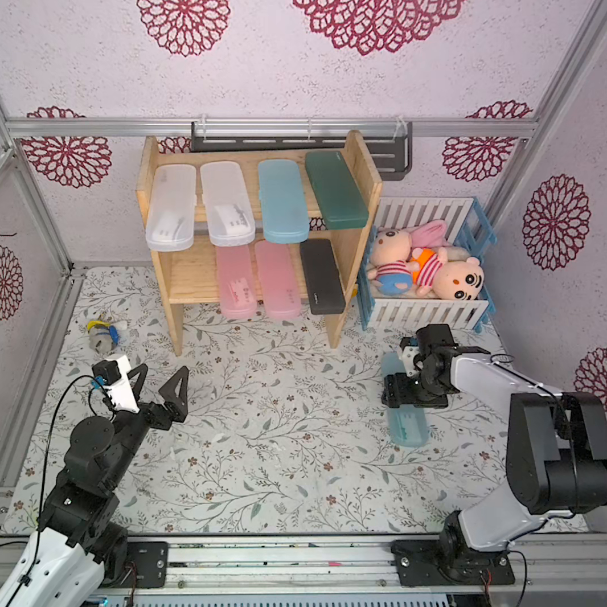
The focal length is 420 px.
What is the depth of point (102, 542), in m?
0.649
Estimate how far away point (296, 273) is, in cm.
92.0
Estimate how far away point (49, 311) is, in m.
1.203
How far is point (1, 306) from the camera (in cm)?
97.6
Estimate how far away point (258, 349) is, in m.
1.058
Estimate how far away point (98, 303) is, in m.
1.154
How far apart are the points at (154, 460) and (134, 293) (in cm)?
47.6
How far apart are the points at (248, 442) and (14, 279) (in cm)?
68.0
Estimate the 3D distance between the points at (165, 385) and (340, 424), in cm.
44.4
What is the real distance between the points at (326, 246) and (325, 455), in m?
0.449
